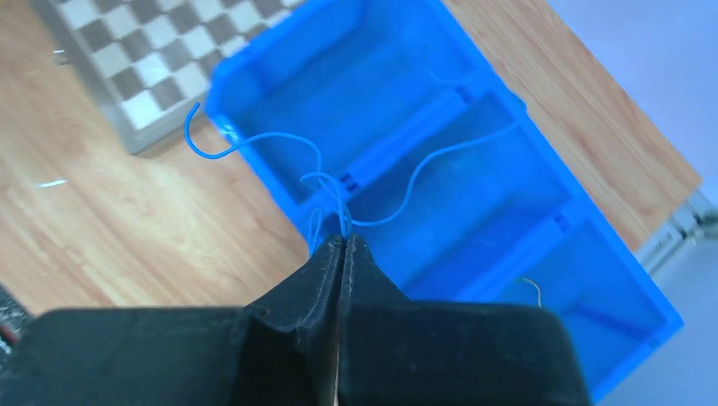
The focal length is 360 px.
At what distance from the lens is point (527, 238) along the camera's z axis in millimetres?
336

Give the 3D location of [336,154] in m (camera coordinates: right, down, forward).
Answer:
(-0.022, -0.055, 0.431)

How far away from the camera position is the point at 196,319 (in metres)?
0.033

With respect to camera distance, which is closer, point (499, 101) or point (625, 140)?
point (499, 101)

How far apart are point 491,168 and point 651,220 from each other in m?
0.230

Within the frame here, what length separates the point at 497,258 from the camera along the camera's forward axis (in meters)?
0.342

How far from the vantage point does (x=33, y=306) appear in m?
0.399

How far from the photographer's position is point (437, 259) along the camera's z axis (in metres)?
0.438

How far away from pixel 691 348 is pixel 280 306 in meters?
0.536

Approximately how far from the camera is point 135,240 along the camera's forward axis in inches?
16.15

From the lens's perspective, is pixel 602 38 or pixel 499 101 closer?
pixel 499 101

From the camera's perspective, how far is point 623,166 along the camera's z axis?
0.466m

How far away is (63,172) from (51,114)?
0.067 meters

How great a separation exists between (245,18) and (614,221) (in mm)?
513

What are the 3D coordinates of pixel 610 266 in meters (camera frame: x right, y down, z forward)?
(0.258, 0.067, 0.364)

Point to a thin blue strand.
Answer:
[326, 181]

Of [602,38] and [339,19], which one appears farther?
[602,38]

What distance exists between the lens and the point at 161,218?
0.413 meters
